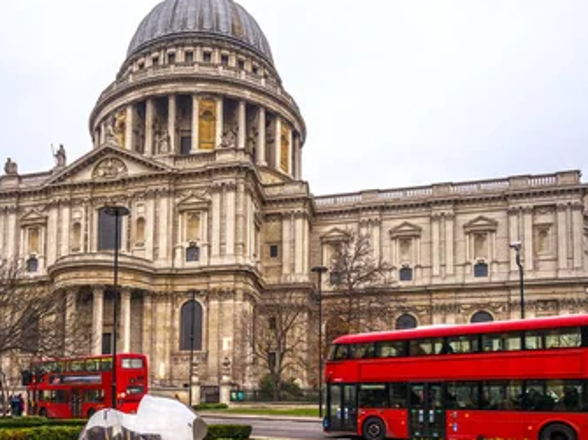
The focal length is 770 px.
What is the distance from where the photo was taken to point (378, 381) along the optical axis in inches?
1048

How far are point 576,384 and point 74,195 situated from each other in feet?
164

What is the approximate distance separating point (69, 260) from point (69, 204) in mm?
11357

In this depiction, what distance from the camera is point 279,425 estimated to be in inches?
1390

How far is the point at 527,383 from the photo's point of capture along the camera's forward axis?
23121 millimetres

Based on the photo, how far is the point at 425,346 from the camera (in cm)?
2537

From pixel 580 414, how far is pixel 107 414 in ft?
58.2

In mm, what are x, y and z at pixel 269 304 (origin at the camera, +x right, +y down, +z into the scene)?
(-2035, 6832, 62277)

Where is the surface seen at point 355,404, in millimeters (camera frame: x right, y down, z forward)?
(2129, 6492, 27365)

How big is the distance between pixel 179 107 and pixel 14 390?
35.0 m

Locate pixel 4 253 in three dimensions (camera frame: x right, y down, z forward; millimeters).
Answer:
(-25442, 2939, 65258)

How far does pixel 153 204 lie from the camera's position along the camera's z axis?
2457 inches

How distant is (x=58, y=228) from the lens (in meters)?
63.7

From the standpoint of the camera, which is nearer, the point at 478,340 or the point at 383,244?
the point at 478,340

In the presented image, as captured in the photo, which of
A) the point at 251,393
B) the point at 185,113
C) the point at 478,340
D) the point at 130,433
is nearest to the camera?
the point at 130,433

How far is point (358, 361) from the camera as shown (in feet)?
89.4

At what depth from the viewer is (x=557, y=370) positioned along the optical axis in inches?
888

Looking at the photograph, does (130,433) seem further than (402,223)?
No

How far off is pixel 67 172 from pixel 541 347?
49.9 meters

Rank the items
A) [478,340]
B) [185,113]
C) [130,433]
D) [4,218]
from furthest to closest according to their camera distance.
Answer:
1. [185,113]
2. [4,218]
3. [478,340]
4. [130,433]

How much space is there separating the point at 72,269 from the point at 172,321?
32.3ft

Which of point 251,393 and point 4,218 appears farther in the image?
point 4,218

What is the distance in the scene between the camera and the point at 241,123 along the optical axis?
7725cm
